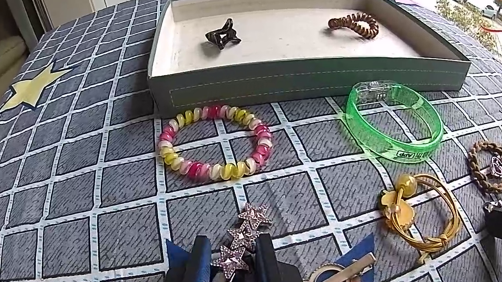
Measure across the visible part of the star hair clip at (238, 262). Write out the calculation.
Actual span ≈ 1.6 cm
Opposite edges: (220, 253), (250, 269)
Span in pixels = √((250 − 220)² + (269 − 253)²) = 34 px
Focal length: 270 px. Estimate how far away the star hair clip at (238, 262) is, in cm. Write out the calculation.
Depth = focal length × actual span ÷ span in pixels = 270 × 1.6 ÷ 34 = 12.7 cm
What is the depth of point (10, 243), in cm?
13.7
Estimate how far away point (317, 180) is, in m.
0.15
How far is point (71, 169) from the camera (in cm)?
17.3
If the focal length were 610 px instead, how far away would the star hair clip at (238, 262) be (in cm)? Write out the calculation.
Depth = focal length × actual span ÷ span in pixels = 610 × 1.6 ÷ 34 = 28.7 cm
